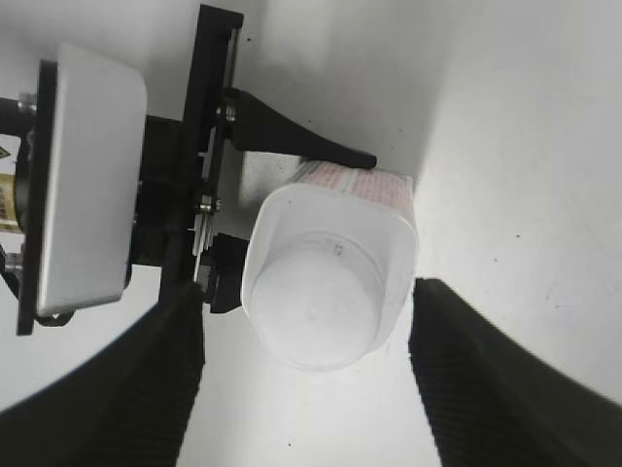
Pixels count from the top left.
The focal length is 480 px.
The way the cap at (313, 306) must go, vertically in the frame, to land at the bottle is up.
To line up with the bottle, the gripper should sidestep right.
